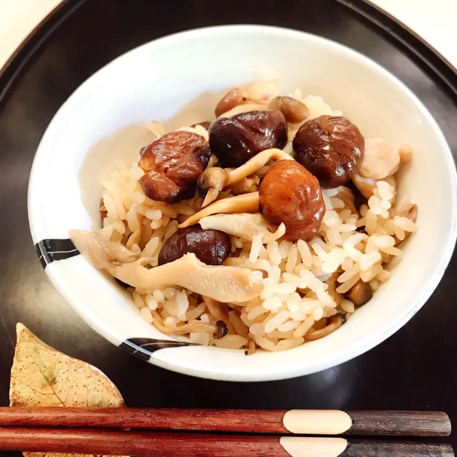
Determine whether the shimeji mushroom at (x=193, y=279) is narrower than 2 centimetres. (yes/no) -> Yes
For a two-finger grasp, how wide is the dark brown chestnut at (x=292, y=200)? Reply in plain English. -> 1.7 centimetres or so.
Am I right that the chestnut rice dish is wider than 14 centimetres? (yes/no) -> No
